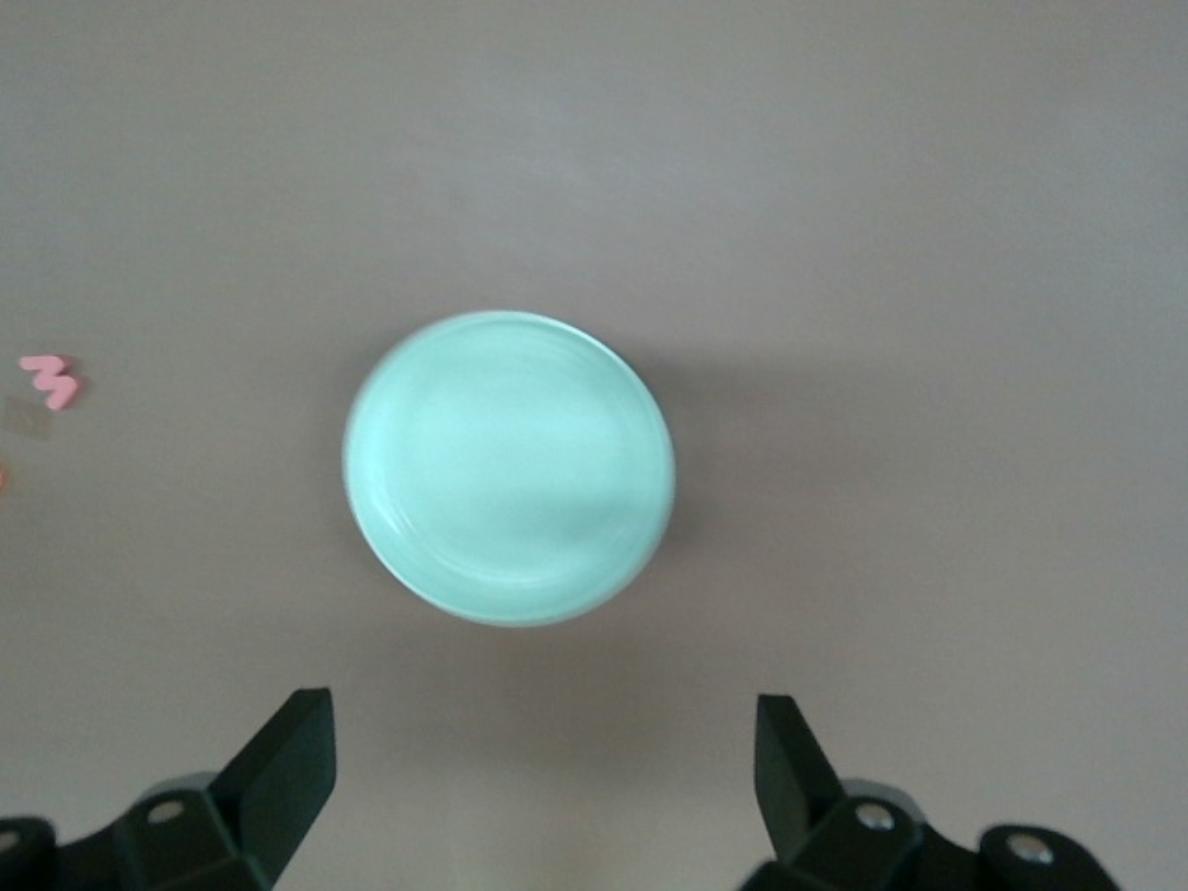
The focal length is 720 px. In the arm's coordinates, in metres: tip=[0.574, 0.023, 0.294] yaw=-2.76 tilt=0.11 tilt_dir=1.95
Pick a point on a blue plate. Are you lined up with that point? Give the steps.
Blue plate: at (509, 472)
Going straight down, the gripper lands at: (576, 436)
Error right in the picture: about -0.043 m
Error up in the picture: about -0.022 m
Picture right, in the arm's axes = (cos(yaw), sin(yaw)) = (cos(-2.76), sin(-2.76)) = (-0.928, -0.372)
Picture up, in the arm's axes = (-sin(yaw), cos(yaw)) = (0.372, -0.928)
Move = error right * picture right + error up * picture up = -0.043 * (-0.928, -0.372) + (-0.022) * (0.372, -0.928) = (0.032, 0.036) m
Goal = tip + move = (0.574, 0.023) + (0.032, 0.036) = (0.606, 0.059) m
Distance to move = sqrt(0.032^2 + 0.036^2) = 0.048 m
Lined up (within 0.02 m)? 0.048 >= 0.02, so no
